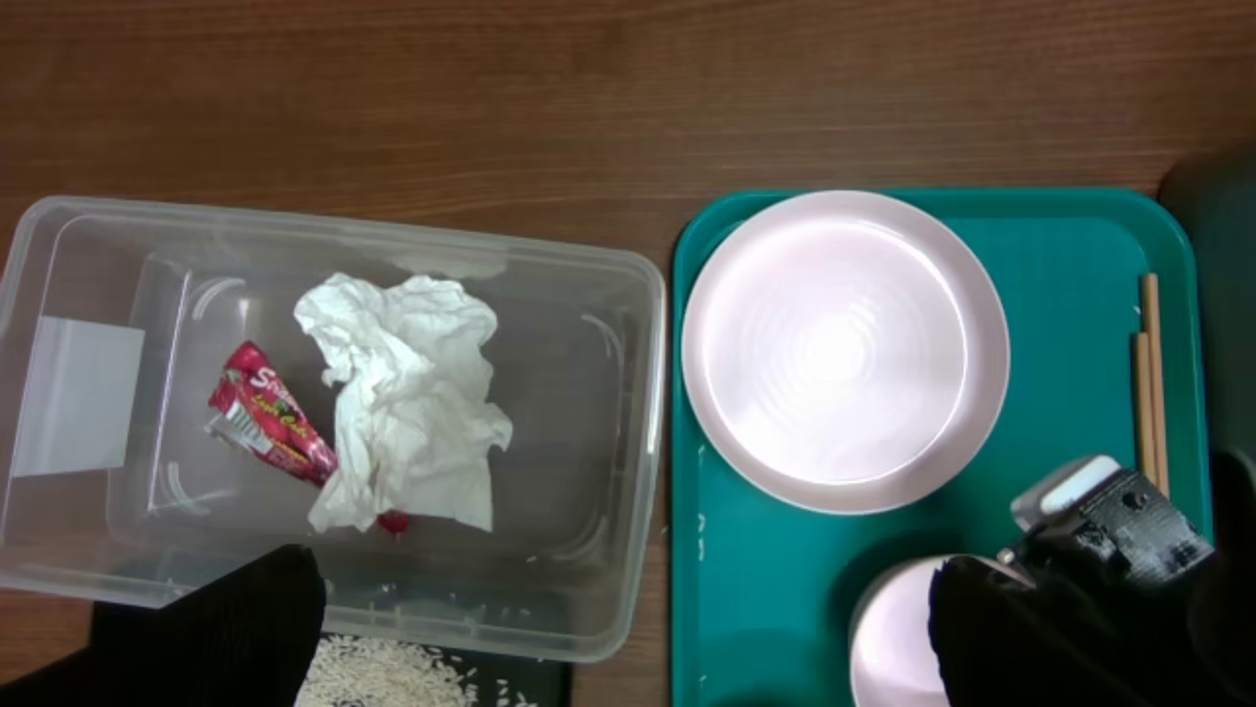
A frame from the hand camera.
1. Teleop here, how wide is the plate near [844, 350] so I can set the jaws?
roughly 18.8 cm
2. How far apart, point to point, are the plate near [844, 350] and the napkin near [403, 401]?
roughly 25.4 cm
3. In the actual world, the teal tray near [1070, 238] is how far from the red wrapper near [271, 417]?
roughly 48.2 cm
